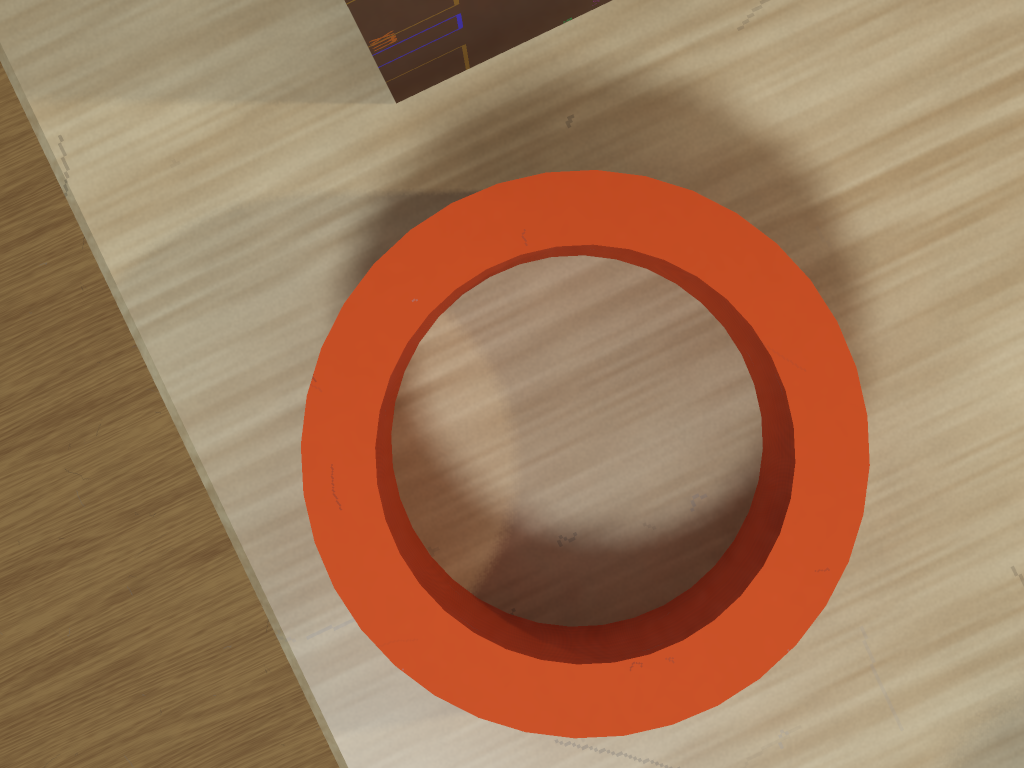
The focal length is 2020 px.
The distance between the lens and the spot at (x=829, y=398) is 36.6 cm.
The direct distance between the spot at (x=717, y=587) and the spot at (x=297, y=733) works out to 83.6 cm.
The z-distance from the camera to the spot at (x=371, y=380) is 36.6 cm.
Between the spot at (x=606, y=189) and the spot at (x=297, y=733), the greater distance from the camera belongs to the spot at (x=297, y=733).
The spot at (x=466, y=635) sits 36.7 cm from the camera.
